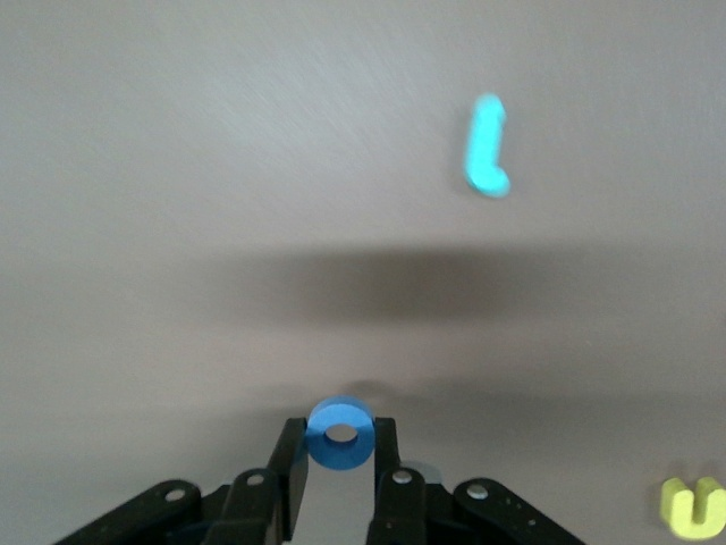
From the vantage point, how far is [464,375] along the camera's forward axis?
184 millimetres

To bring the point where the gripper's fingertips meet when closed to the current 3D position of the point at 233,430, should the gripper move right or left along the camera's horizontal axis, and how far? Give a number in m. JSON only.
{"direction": "left", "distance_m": 0.048}

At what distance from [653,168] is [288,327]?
15.6 cm

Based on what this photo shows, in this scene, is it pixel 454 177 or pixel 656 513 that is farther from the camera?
pixel 656 513

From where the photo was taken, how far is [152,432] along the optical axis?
192mm

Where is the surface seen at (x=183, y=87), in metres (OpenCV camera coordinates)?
(-0.069, -0.071, 0.165)

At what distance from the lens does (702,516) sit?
189 millimetres

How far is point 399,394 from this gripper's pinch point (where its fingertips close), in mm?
35

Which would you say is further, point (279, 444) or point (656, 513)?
point (656, 513)

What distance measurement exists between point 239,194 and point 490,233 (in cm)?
9.9

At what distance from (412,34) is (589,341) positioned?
0.14 m

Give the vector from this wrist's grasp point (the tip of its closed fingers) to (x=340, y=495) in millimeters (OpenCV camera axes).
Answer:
(-1, 35, 31)

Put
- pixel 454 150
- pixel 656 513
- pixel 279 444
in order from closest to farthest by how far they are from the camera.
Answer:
pixel 279 444
pixel 454 150
pixel 656 513

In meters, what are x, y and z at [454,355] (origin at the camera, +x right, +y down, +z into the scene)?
(0.036, 0.033, 0.183)

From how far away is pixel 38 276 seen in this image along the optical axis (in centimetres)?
17.9

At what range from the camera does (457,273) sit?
0.18m

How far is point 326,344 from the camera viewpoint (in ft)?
0.60

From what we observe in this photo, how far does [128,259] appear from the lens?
17.7 centimetres

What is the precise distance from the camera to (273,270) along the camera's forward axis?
17.7cm

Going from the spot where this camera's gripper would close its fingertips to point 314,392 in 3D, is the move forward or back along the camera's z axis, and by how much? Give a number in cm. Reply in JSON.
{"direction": "forward", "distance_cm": 2.3}

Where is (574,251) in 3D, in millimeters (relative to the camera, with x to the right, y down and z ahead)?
(82, -10, 174)

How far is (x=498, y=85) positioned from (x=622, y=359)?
0.398 ft

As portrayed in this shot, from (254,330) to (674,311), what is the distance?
17.2cm

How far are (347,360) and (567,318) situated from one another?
9.2cm

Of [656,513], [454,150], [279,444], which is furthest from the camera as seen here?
[656,513]

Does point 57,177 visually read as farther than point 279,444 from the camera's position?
Yes

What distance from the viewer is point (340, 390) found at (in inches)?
7.34
